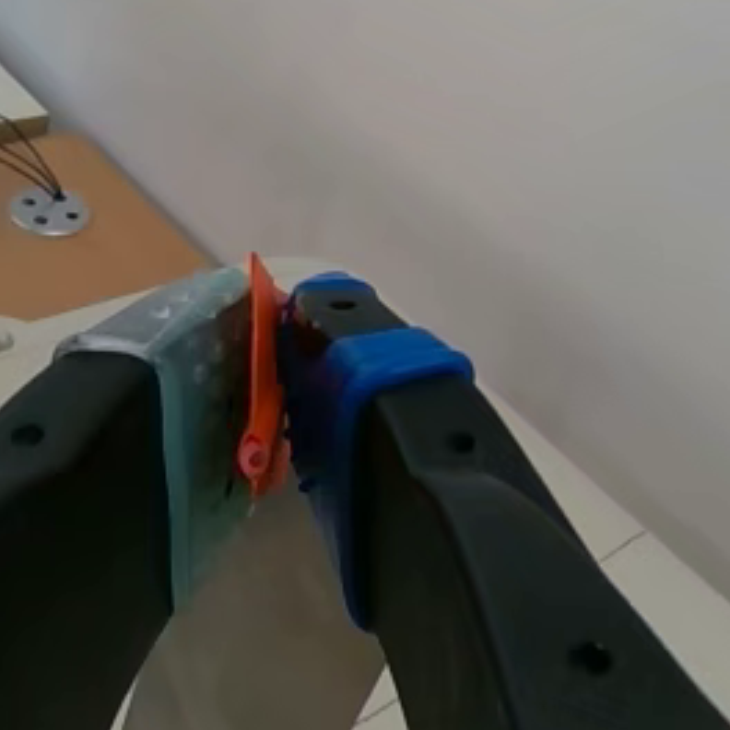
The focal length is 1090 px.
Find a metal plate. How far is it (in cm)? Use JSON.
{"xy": [42, 214], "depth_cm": 99.6}
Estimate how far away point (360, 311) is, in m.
0.117
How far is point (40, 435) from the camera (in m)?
0.091
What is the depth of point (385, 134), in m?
0.813
